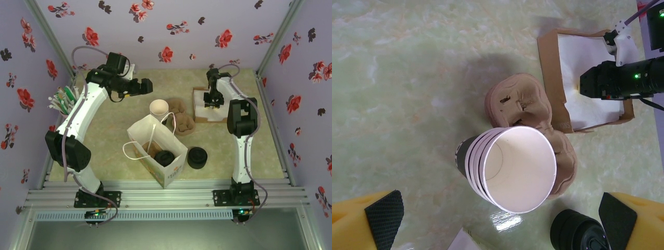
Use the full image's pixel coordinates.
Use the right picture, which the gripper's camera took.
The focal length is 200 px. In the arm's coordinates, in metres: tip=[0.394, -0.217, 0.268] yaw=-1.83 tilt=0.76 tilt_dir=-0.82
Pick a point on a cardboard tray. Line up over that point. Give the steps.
Cardboard tray: at (549, 78)
Spot straight below the gripper: (428, 159)
Error right in the picture ~ 0.220 m
Error up in the picture ~ 0.159 m
Picture right, in the arm's axes = (cos(yaw), sin(yaw)) = (cos(-1.83), sin(-1.83)) = (-0.256, -0.967)
Picture up, in the arm's axes = (-sin(yaw), cos(yaw)) = (0.967, -0.256)
Move = error right * picture right + error up * picture up = 0.220 * (-0.256, -0.967) + 0.159 * (0.967, -0.256) = (0.097, -0.253) m
New position = tip + move = (0.394, -0.217) + (0.097, -0.253) = (0.491, -0.470) m
Length of the move = sqrt(0.097**2 + (-0.253)**2) = 0.271 m
Lined up to begin with (within 0.02 m)? 0.271 >= 0.02, so no
